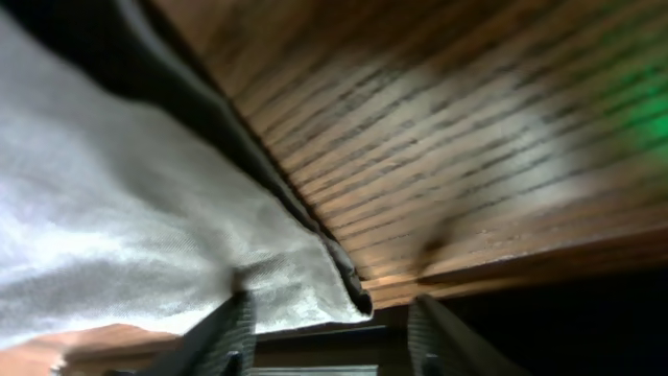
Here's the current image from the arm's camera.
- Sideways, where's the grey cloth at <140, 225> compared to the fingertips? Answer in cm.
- 4.3 centimetres to the left
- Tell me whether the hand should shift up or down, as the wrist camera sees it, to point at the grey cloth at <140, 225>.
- Up
